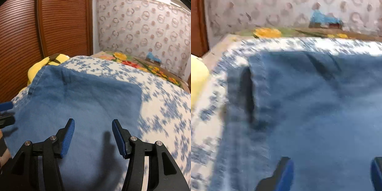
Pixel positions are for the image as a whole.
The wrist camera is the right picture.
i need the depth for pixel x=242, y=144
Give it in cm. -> It's roughly 17.8 centimeters from the lens.
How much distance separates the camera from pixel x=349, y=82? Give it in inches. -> About 9.1 inches.
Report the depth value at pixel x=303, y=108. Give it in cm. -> I'd estimate 20.5 centimeters.
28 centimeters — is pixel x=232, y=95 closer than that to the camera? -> yes
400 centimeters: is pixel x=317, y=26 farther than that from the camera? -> no
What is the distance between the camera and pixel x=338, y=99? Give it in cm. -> Roughly 21.1 centimeters.
